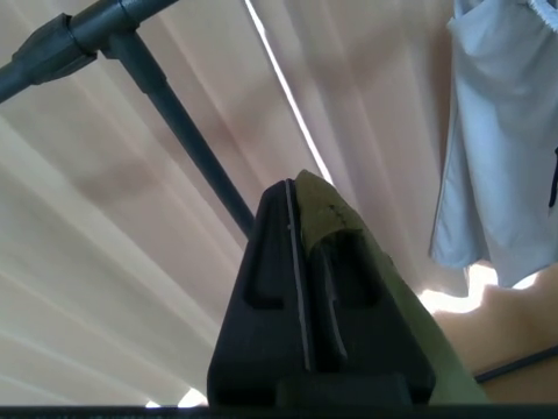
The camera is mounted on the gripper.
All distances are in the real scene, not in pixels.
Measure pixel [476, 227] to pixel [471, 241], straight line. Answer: 5.4 centimetres.
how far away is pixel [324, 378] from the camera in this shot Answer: 6.5 centimetres.
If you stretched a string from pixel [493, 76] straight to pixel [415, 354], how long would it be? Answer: 45.8 centimetres.
